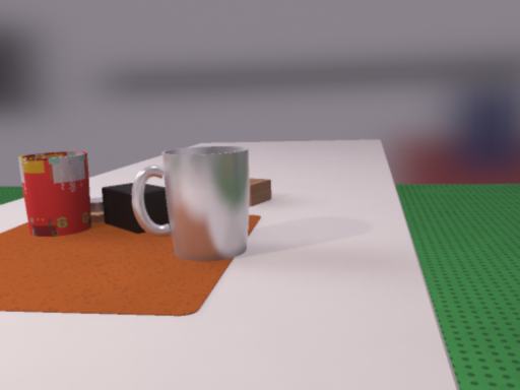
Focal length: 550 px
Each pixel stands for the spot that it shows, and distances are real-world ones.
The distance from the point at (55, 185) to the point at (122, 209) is 70 mm.
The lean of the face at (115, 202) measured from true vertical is 0°.
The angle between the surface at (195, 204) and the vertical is 3°.
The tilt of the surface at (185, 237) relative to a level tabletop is 84°.
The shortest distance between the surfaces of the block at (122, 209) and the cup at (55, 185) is 12 mm.
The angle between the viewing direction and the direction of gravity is 80°.
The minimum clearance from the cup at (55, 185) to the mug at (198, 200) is 120 mm.
